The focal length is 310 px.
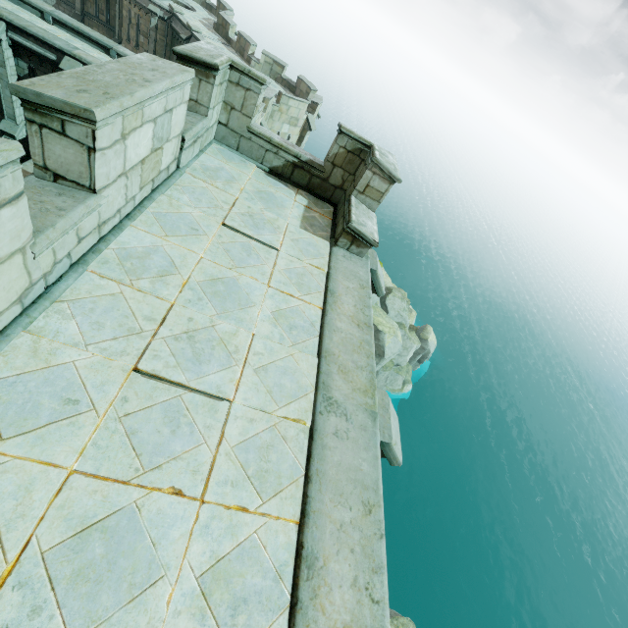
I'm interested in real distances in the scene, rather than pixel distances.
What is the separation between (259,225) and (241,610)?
176 inches

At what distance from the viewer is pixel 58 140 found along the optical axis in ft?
8.90

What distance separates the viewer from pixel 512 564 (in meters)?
41.3

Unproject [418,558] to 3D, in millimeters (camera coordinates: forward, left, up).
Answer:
(38656, -12865, -30140)

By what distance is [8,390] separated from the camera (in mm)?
2279

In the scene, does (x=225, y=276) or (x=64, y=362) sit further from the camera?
(x=225, y=276)

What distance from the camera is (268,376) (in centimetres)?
334

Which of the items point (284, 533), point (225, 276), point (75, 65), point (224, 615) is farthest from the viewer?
point (75, 65)

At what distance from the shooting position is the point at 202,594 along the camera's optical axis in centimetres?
210

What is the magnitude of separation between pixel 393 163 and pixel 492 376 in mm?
59348

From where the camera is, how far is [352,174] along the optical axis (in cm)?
625

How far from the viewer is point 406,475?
39438mm

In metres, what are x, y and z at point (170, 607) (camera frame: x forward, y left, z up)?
(2.00, 0.91, -1.87)

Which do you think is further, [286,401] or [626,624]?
[626,624]

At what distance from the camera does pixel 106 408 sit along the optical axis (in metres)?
2.49

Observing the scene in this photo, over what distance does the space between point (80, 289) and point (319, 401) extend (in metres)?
2.61

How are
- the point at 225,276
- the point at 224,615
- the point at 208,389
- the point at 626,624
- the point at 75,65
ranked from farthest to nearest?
the point at 626,624
the point at 75,65
the point at 225,276
the point at 208,389
the point at 224,615

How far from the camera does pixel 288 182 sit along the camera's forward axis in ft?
21.0

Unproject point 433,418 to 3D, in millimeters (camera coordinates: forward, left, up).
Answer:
(43469, -16505, -14467)

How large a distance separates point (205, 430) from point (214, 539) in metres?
0.81

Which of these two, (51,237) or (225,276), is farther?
(225,276)

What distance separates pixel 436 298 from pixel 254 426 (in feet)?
229

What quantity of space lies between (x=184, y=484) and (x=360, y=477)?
5.27 feet
